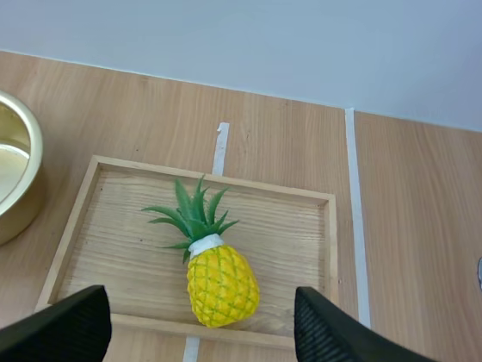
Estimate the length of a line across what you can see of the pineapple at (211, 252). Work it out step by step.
Actual size ≈ 13.3 cm
Endpoints: (175, 180), (244, 319)
Size in the image = sqrt((244 - 175)^2 + (319 - 180)^2) = 155 px
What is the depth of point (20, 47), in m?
0.422
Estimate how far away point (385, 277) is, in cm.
35.6
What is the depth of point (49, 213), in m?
0.340
